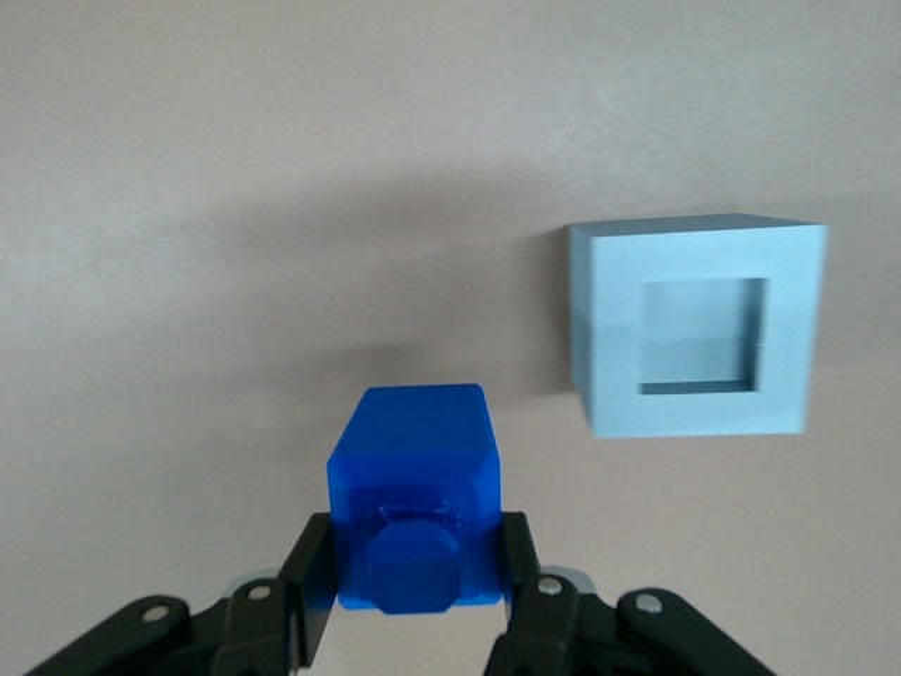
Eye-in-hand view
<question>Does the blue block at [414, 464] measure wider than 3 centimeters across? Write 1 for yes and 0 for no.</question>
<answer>1</answer>
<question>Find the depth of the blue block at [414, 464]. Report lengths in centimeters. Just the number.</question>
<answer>13.9</answer>
